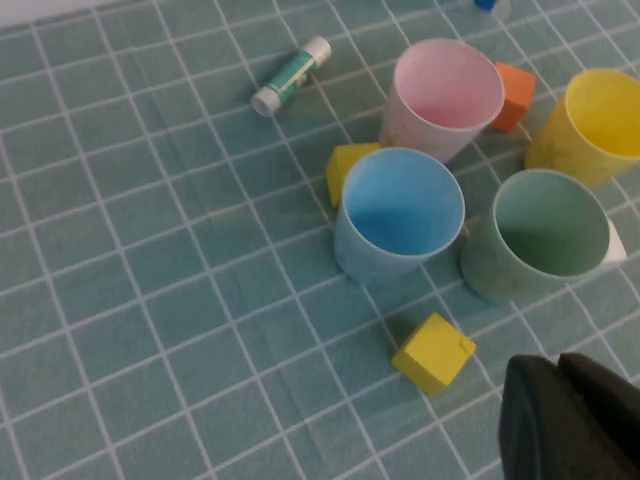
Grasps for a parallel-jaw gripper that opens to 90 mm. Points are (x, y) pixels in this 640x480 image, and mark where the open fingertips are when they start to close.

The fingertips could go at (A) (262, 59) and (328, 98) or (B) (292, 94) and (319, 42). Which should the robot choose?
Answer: A

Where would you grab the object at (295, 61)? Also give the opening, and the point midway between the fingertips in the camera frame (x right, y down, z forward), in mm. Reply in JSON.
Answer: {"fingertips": [[273, 67], [312, 96]], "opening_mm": 40, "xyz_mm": [-24, -133, 492]}

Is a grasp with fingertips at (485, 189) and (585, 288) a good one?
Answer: Yes

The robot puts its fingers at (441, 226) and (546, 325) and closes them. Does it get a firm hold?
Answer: No

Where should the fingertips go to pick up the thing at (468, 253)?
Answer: [[484, 189], [584, 289]]

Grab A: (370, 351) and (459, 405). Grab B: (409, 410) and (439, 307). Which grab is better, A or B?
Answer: A

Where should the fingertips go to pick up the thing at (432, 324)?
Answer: [[398, 401], [453, 318]]

